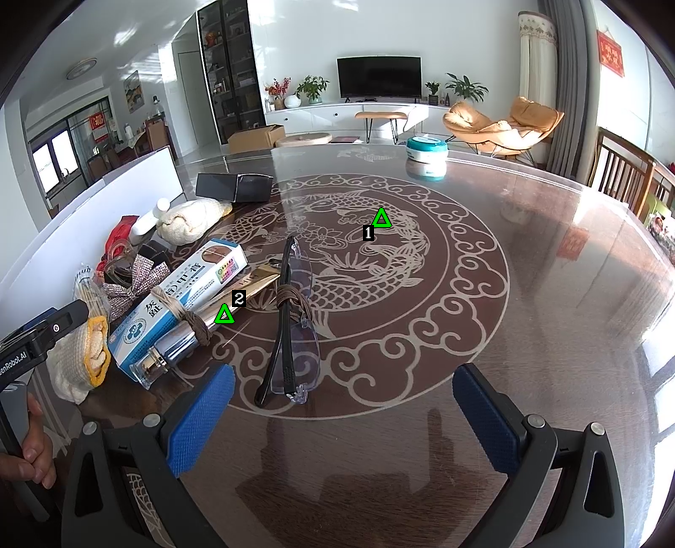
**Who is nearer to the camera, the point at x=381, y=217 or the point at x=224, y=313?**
point at x=224, y=313

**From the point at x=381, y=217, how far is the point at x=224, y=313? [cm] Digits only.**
17.8

